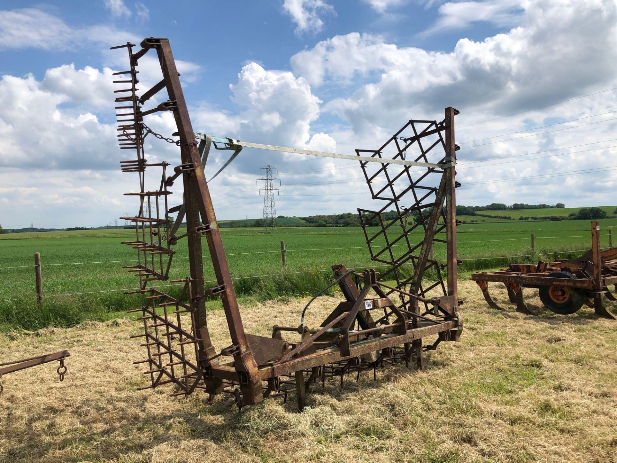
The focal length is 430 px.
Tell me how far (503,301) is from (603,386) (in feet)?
17.3

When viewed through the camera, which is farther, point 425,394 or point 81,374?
point 81,374

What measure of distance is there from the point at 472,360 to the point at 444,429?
2230 mm

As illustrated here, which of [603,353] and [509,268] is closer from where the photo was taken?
[603,353]

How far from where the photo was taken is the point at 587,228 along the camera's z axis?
4381cm

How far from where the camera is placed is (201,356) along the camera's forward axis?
4.07 meters

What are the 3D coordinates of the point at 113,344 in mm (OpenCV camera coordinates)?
(-3308, 1920, 7375)

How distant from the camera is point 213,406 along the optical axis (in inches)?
180

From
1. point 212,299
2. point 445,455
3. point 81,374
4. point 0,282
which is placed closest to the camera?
point 445,455

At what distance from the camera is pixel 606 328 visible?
7227 mm

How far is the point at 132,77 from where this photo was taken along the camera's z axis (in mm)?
4066

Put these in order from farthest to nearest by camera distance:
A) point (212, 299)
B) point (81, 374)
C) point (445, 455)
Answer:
point (212, 299) → point (81, 374) → point (445, 455)

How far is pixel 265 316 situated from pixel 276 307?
3.05ft

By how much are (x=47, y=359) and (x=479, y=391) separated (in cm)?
434

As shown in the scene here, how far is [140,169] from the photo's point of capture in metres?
4.23

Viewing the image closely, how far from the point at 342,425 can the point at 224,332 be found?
14.3 ft

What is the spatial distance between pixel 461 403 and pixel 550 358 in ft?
7.37

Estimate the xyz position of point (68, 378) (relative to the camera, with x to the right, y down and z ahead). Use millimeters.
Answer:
(-3138, 1917, 5668)

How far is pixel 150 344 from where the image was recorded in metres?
4.21

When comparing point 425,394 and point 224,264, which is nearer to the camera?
point 224,264

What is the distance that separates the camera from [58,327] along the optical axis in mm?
8586

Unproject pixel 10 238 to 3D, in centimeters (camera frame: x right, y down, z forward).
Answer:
(-5154, 119, 7494)

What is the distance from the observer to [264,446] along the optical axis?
3.63 meters
